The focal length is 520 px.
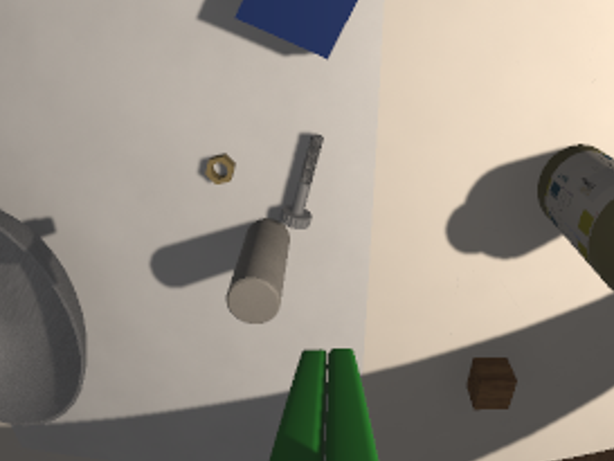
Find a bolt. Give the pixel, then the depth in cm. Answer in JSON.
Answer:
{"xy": [298, 205], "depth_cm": 31.5}

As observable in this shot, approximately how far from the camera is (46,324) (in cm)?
37.2

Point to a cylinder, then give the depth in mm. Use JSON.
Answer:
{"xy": [259, 273], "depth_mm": 269}

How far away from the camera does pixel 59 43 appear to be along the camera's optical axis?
290mm

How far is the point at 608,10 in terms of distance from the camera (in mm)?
265

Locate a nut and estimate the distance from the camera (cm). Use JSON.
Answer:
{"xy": [217, 176], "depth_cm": 31.8}

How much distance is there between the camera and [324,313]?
36.3 cm

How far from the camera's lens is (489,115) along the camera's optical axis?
11.79 inches

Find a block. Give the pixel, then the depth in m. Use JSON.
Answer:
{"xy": [295, 7], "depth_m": 0.247}

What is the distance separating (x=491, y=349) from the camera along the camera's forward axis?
14.67 inches

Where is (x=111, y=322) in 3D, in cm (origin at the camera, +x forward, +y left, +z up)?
(37.4, 14.9, -6.8)

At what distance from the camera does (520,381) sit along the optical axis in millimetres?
386

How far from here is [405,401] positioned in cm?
39.6
